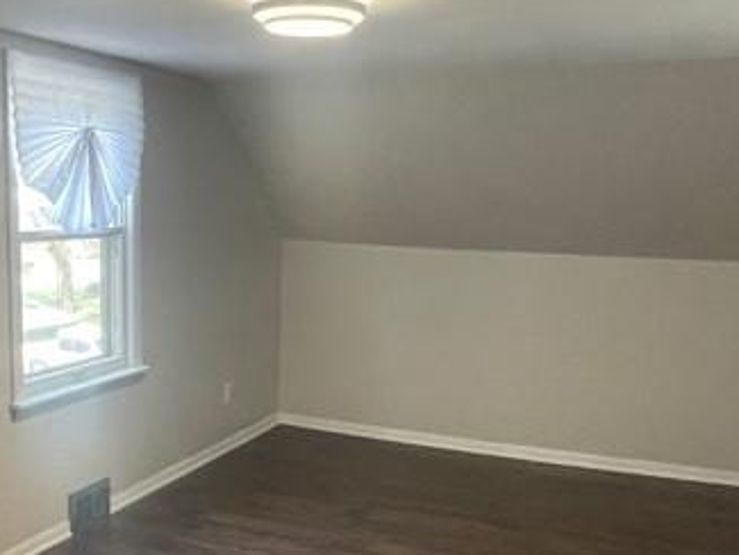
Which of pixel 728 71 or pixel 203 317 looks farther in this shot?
pixel 203 317

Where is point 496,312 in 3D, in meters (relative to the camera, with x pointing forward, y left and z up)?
(5.29, -0.71, -0.20)

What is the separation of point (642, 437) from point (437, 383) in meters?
1.15

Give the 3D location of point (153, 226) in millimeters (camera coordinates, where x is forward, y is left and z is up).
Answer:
(4274, 1031, 244)

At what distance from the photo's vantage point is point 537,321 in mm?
5228

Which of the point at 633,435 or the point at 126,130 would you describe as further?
the point at 633,435

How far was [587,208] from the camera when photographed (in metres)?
4.71

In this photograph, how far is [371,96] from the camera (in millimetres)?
4277

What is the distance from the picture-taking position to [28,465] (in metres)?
3.51

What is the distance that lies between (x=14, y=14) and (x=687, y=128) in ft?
9.11

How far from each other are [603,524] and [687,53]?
2088 mm

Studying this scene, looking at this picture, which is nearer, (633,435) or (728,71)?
(728,71)

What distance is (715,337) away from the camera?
4933 millimetres

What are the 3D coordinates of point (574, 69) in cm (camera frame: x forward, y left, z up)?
(390, -83, 85)

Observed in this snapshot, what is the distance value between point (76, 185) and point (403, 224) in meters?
2.10

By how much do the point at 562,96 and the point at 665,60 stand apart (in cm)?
46

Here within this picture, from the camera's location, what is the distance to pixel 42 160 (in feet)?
11.2

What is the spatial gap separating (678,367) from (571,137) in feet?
4.94

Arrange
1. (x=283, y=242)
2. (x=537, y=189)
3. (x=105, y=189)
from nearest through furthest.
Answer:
(x=105, y=189) → (x=537, y=189) → (x=283, y=242)

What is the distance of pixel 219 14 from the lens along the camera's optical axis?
9.39 feet

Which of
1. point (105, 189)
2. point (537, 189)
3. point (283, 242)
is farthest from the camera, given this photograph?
point (283, 242)

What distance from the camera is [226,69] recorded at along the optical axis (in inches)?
163

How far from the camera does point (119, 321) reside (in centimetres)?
413
